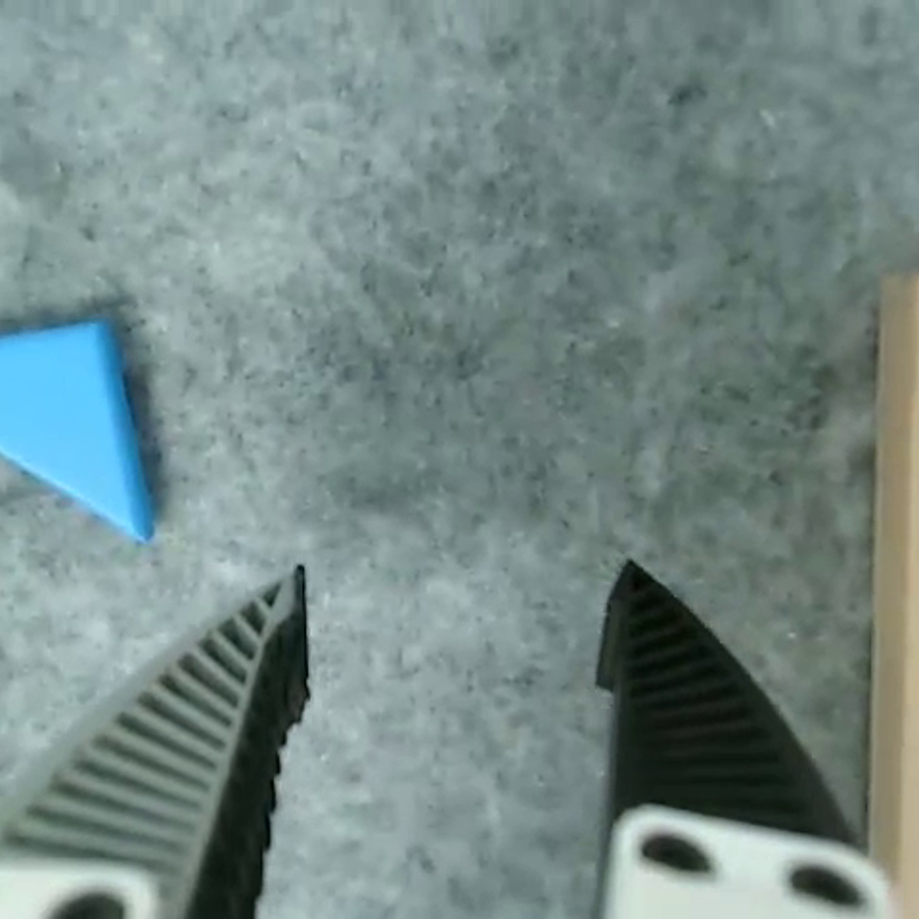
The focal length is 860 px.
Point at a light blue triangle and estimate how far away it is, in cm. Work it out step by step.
Pixel: (41, 406)
Endpoints: (4, 454), (85, 322)
Apparent size = √((85 − 4)² + (454 − 322)²) = 155 px
Actual size ≈ 2.3 cm
Depth = focal length × actual size ÷ apparent size = 860 × 2.3 ÷ 155 = 12.8 cm
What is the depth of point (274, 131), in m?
0.123
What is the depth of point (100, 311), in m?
0.129
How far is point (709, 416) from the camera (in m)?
0.134
